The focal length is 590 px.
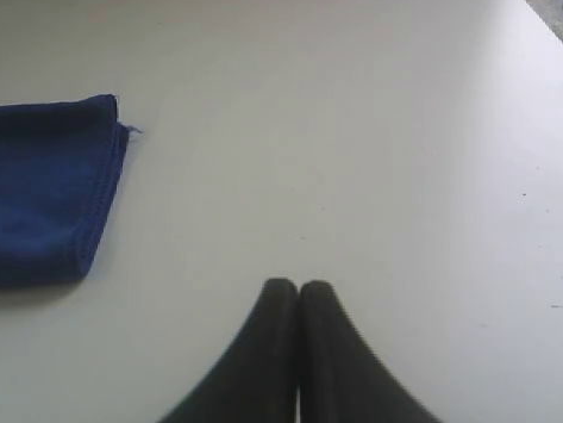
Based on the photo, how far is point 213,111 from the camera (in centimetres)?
48.6

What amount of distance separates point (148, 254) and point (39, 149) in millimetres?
136

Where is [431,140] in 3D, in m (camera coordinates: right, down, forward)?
(0.114, -0.054, 0.442)

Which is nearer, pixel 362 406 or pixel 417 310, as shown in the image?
pixel 362 406

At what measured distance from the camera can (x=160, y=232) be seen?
0.373 metres

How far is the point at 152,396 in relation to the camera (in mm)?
285

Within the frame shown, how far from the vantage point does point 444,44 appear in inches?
22.50

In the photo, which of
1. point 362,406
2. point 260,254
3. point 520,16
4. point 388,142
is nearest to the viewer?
point 362,406

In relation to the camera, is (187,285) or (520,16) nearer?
(187,285)

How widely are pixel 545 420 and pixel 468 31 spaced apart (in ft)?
1.424

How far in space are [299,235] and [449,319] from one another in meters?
0.103

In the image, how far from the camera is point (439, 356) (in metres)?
0.295

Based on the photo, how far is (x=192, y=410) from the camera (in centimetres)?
7.4

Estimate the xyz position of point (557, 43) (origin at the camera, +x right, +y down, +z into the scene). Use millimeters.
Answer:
(271, -165, 563)

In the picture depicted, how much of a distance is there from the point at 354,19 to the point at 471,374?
445 millimetres

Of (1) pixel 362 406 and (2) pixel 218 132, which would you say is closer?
(1) pixel 362 406

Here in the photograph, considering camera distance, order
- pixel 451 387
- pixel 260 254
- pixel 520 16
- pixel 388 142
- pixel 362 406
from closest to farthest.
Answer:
pixel 362 406
pixel 451 387
pixel 260 254
pixel 388 142
pixel 520 16

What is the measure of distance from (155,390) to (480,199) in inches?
9.20

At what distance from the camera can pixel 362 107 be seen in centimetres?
48.2

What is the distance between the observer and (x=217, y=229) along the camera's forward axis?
1.224 feet

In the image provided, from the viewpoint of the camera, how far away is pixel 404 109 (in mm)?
478

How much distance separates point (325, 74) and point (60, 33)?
0.965 feet

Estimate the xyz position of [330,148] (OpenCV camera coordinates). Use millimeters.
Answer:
(37, -47, 438)
